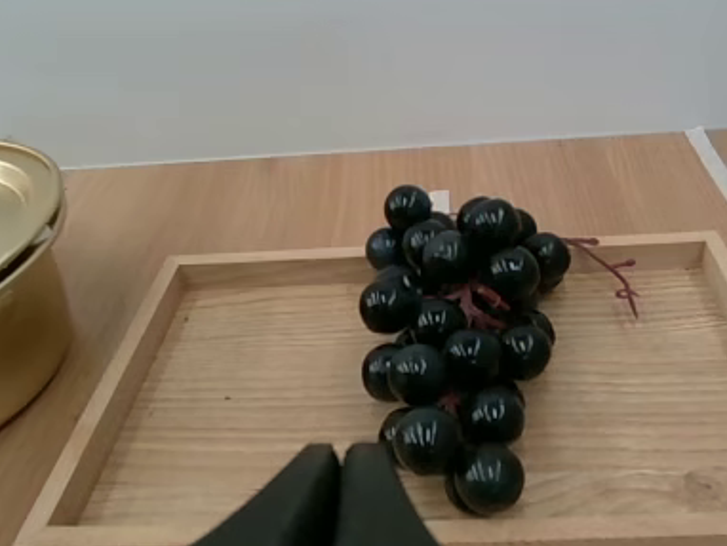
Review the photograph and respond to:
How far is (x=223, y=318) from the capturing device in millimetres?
346

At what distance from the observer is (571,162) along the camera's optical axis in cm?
44.1

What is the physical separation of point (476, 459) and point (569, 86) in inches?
11.83

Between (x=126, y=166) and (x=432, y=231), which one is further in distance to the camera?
(x=126, y=166)

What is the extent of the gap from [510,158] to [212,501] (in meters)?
0.285

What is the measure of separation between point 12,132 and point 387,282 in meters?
0.341

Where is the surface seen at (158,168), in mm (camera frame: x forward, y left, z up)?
(503, 135, 69)

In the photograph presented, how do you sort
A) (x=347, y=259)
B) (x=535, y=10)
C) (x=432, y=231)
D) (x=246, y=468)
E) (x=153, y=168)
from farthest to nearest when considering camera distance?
(x=153, y=168)
(x=535, y=10)
(x=347, y=259)
(x=432, y=231)
(x=246, y=468)

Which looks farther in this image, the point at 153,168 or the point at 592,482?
the point at 153,168

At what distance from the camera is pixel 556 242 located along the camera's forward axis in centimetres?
30.0

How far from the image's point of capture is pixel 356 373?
0.996ft

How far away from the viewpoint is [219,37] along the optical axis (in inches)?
17.69

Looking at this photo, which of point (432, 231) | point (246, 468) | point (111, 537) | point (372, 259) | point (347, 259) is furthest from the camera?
point (347, 259)

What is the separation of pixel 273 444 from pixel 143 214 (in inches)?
8.78

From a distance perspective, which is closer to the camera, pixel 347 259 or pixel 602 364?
pixel 602 364

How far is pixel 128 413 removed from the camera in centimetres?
30.2

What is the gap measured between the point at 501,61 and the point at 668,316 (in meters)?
0.205

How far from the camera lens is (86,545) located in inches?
9.25

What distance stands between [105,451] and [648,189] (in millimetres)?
307

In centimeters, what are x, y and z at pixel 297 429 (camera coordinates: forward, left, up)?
(28.3, 2.5, -5.9)

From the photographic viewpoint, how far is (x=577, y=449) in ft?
0.842

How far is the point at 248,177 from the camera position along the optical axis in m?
0.475

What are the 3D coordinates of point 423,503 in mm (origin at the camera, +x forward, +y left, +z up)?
(245, -20, -77)
